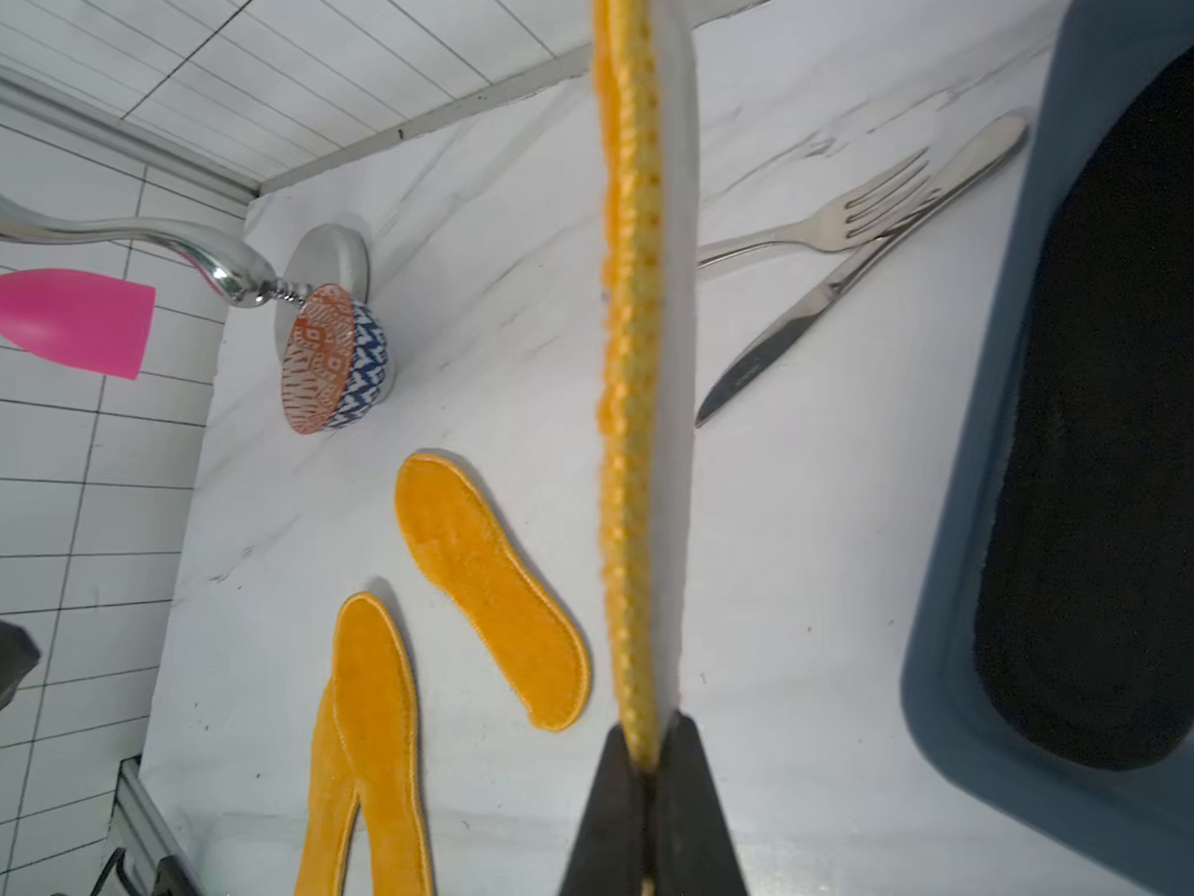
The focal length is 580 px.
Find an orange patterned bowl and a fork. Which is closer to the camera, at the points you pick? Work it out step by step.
Orange patterned bowl: pixel (335, 364), depth ≈ 45.5 cm
Fork: pixel (859, 214), depth ≈ 27.5 cm
Compare the depths: 27.5 < 45.5
Closer to the camera: fork
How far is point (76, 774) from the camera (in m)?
0.719
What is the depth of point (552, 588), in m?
0.358
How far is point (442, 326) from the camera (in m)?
0.466
